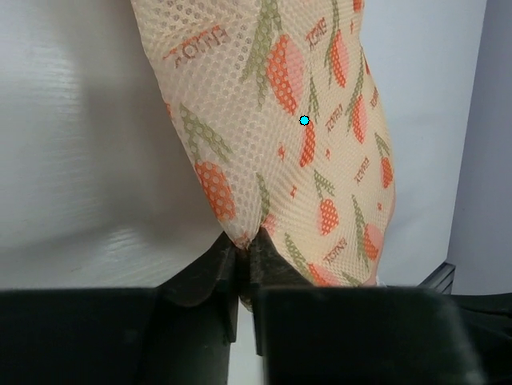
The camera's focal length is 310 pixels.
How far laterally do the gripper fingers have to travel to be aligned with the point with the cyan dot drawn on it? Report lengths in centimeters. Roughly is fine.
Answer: 3 cm right.
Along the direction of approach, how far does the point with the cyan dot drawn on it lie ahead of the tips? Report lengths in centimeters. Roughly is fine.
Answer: 5 cm.
